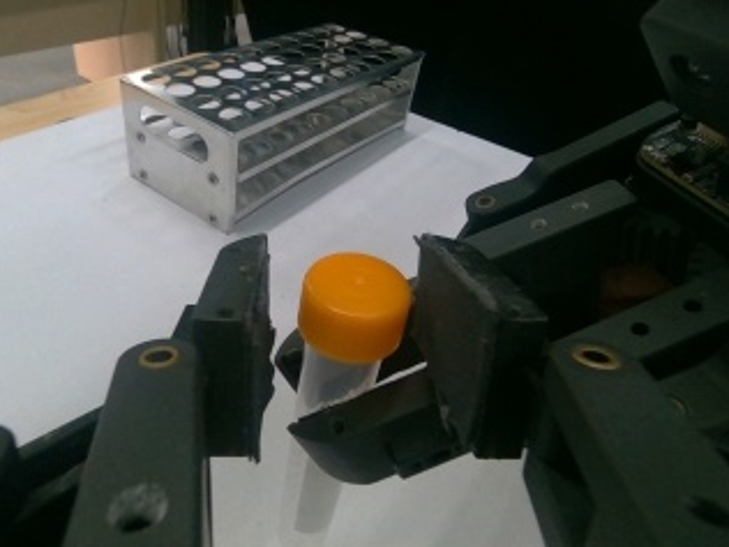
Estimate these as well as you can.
Q: If I'm looking through this camera, how far away is the metal rack seen at <266, 107>?
A: 6.0 inches
B: 12.4 inches
A: B: 12.4 inches
Q: Does the orange cap seen at <356, 305> stretch wider than 2 inches?
A: Yes
B: No
A: B: No
Q: Distance of the metal rack seen at <266, 107> relative to the orange cap seen at <356, 305>?
A: 38.4 inches
B: 9.8 inches
C: 19.4 inches
D: 75.8 inches
A: B: 9.8 inches
